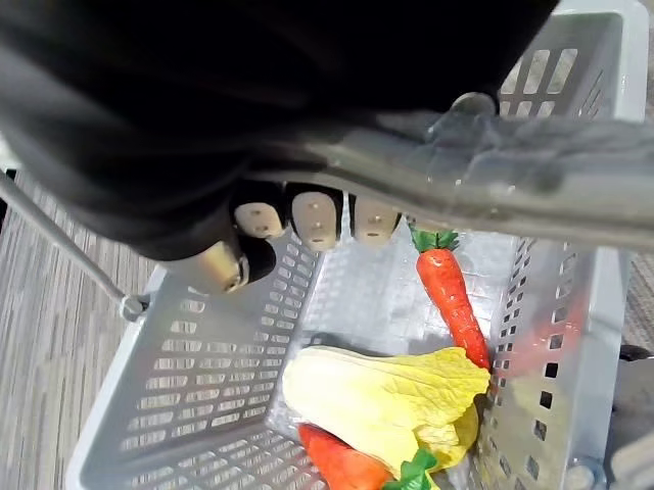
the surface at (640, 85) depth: 15.0 centimetres
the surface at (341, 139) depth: 6.5 centimetres
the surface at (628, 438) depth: 11.6 centimetres
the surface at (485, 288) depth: 32.2 centimetres
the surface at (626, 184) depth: 5.0 centimetres
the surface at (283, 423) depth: 33.9 centimetres
